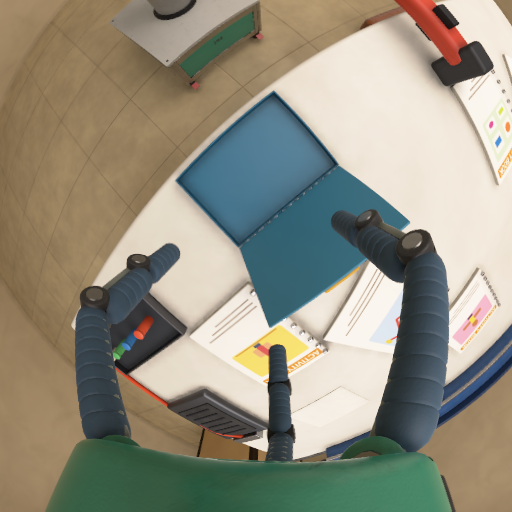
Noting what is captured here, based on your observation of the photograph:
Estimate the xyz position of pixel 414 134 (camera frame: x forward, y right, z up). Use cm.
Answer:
(29.9, 29.6, 22.7)

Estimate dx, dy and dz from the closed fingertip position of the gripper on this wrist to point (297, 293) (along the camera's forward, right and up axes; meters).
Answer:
(0.103, 0.046, -0.027)

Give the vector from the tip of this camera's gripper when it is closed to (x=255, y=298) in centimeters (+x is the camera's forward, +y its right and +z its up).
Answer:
(25.3, -0.6, -6.1)

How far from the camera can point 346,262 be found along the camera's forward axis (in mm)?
245

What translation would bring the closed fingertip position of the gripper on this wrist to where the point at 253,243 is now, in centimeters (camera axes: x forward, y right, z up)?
(19.4, -0.9, 3.9)

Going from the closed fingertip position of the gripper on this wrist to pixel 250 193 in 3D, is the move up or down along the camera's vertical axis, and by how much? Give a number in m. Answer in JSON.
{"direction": "up", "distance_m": 0.122}

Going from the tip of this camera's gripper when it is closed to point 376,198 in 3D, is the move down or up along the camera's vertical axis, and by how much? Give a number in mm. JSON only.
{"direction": "up", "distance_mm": 93}

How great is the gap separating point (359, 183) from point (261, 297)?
0.21 m

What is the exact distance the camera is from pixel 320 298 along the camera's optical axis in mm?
431

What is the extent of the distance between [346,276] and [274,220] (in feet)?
0.51

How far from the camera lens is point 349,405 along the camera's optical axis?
1.901 feet

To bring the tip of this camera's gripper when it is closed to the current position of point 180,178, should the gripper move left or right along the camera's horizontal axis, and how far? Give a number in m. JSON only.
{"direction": "left", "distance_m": 0.133}

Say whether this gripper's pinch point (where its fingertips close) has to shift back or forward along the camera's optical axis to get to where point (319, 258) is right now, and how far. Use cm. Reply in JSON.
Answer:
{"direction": "forward", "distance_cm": 10.5}

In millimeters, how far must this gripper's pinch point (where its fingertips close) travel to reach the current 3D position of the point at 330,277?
118

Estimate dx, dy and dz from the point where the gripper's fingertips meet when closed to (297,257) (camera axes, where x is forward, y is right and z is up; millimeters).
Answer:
(127, 50, 17)

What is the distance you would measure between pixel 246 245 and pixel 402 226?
0.24 metres

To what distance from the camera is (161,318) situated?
0.47 metres

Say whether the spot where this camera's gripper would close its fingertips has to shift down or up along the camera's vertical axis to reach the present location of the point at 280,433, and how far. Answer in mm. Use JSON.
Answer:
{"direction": "down", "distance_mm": 96}

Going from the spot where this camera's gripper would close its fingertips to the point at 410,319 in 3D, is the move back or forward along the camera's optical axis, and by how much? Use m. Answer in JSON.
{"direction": "back", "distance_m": 0.118}

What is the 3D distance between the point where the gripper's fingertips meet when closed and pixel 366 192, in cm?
20.3
